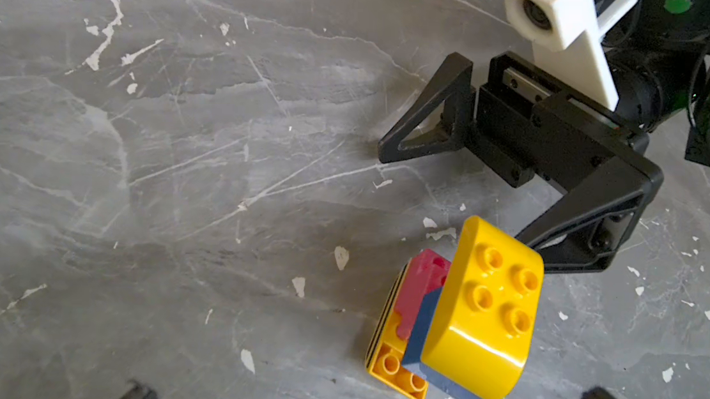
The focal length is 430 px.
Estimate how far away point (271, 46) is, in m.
0.307
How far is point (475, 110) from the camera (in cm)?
27.5
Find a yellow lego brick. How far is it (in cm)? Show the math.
Location: (479, 338)
Endpoints: (441, 295), (534, 326)
Size in pixels = sqrt((534 - 441)**2 + (326 - 295)**2) = 98 px
Physical size ~ 3.6 cm
Distance = focal length * physical size / size in pixels = 430 * 3.6 / 98 = 15.8 cm
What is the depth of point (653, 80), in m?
0.236
